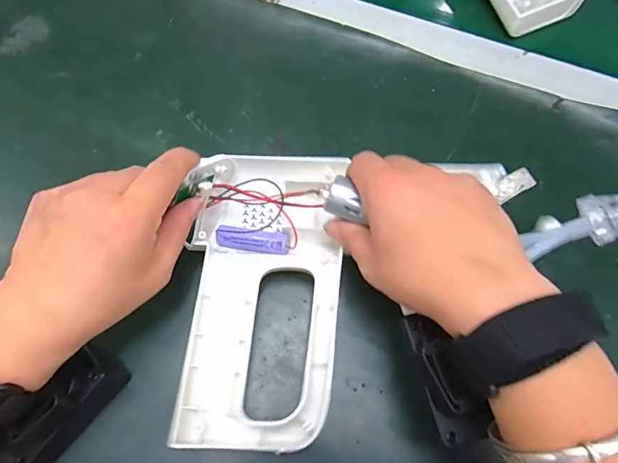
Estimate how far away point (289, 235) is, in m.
0.24
